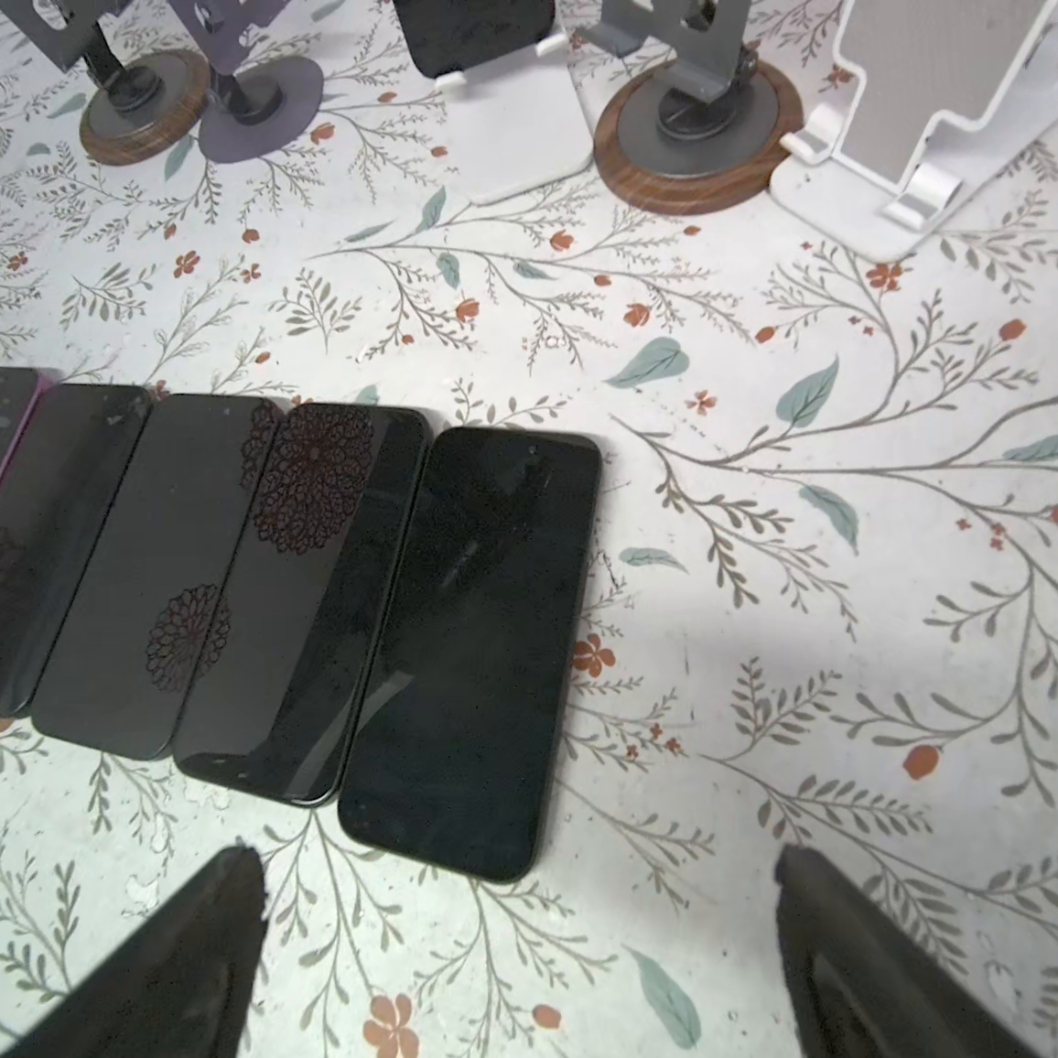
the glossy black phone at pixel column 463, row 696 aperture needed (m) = 0.070
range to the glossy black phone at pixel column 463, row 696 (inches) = 8.3
